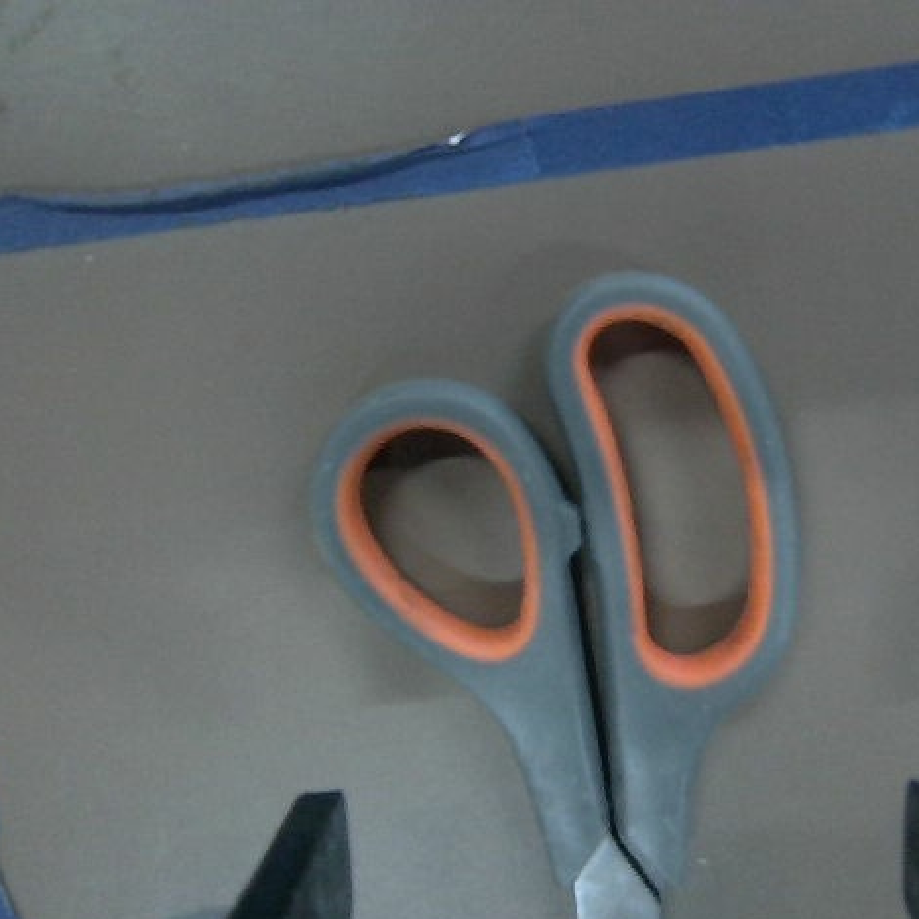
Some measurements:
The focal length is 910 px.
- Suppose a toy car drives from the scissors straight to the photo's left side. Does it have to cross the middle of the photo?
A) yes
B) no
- A
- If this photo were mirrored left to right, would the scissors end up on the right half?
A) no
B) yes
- A
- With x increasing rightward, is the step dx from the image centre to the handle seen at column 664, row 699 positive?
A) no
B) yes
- B
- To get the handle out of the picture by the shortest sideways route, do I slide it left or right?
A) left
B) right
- B
